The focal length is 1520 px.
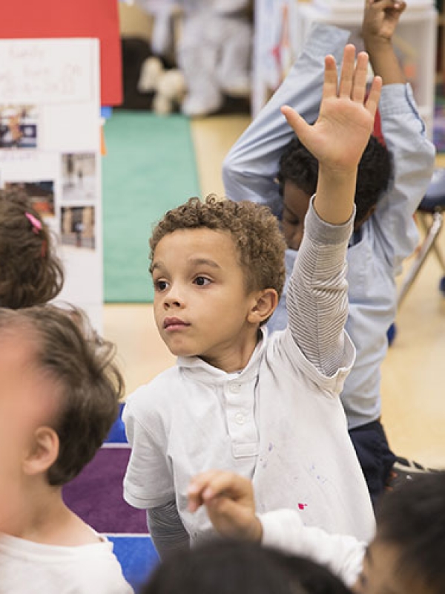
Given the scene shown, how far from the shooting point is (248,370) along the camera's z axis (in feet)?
7.09

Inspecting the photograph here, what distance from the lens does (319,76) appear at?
3053mm

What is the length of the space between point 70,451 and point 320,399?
50 cm

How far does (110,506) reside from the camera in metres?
3.44

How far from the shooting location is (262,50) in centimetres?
814

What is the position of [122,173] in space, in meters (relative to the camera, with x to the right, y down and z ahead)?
(-0.51, -0.63, 7.74)

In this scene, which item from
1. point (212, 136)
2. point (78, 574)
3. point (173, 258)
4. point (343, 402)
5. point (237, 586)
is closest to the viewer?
point (237, 586)

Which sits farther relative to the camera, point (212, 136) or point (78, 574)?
point (212, 136)

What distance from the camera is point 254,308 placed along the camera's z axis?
7.32 feet

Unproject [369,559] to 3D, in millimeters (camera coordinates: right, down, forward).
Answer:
(127, 227, 1316)

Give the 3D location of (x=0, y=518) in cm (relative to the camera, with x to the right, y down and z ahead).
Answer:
(-25, 25, 174)

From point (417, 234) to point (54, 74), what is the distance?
4.57ft

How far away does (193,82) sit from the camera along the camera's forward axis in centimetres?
942

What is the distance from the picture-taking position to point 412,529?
1275 millimetres

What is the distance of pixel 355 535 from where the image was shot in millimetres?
2153

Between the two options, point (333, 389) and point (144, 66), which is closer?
point (333, 389)

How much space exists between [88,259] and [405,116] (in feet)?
5.00

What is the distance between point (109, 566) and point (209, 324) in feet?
1.68

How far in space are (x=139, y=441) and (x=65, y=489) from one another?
4.55 feet

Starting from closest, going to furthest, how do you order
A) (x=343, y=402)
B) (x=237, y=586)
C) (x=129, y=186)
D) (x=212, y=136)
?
(x=237, y=586) → (x=343, y=402) → (x=129, y=186) → (x=212, y=136)

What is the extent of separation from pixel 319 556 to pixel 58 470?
14.0 inches

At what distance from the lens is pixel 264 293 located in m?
2.24

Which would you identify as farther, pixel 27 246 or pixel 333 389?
pixel 27 246
